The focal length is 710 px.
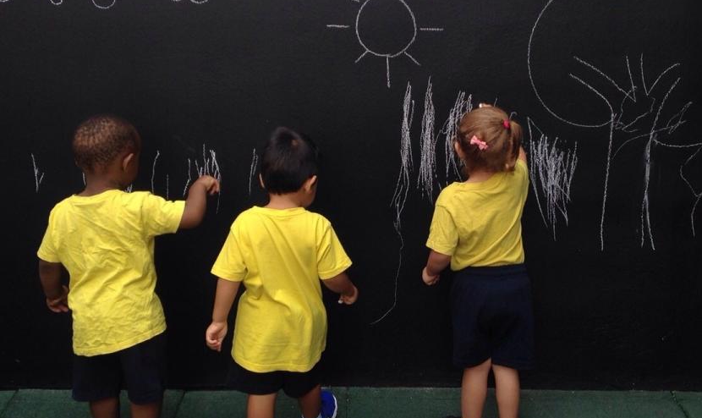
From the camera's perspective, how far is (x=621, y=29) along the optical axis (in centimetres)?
296

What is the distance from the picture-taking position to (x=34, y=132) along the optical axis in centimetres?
321

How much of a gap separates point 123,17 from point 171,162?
2.12 feet

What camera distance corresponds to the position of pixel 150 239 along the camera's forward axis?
9.12 ft

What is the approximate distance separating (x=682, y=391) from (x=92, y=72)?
309 cm

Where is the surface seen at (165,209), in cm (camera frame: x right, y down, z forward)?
(-69, 0, 268)

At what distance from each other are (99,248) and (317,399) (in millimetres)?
1058

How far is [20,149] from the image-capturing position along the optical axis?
323cm

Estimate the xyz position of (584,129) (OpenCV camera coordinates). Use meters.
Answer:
(1.03, -0.35, 3.06)

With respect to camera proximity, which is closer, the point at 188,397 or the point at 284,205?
the point at 284,205

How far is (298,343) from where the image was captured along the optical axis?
106 inches

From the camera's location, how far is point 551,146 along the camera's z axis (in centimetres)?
308

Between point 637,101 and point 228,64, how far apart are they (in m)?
1.79

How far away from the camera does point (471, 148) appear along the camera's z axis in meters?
2.61

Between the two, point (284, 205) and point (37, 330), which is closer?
point (284, 205)

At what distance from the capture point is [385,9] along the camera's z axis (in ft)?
9.83

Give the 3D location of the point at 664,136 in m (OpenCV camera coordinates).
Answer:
(1.39, -0.32, 3.04)

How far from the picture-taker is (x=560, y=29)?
297 centimetres

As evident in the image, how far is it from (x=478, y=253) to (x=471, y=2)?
107cm

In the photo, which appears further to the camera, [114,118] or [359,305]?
[359,305]

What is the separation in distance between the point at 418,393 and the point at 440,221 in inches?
40.5
